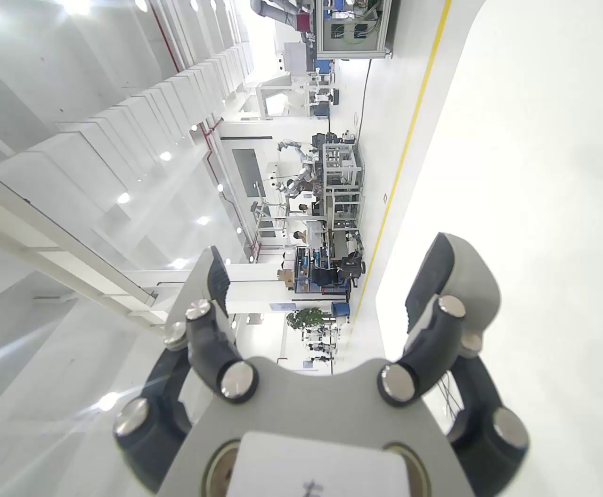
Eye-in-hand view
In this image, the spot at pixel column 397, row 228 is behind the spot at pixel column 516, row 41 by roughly 7.4 feet.
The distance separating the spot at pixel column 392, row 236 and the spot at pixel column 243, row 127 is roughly 19.3 feet.
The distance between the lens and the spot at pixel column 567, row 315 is 0.7 feet.
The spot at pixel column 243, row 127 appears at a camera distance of 20.9 feet.
